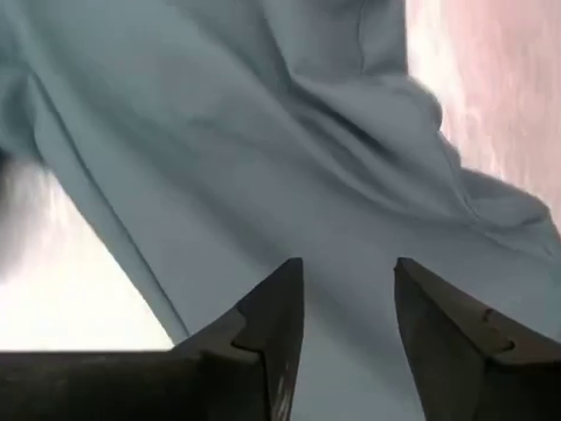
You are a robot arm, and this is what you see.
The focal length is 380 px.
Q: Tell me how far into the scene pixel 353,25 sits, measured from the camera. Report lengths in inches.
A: Looks like 9.0 inches.
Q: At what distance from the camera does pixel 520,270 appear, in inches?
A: About 8.7 inches from the camera.
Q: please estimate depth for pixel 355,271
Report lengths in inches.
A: 9.1 inches.
